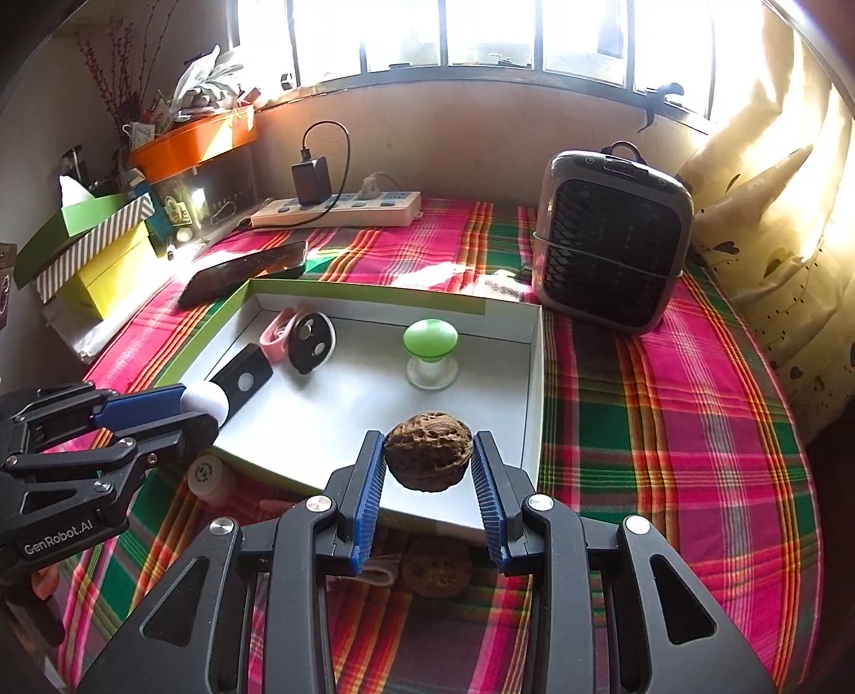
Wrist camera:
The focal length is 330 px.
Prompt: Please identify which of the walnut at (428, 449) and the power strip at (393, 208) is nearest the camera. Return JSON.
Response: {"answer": "walnut"}

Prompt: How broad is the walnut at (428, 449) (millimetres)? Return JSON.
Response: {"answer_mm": 29}

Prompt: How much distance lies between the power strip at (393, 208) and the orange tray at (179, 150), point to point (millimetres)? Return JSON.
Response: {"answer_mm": 383}

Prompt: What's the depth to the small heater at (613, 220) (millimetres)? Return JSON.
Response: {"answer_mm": 180}

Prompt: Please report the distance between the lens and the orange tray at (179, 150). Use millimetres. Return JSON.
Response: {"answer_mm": 334}

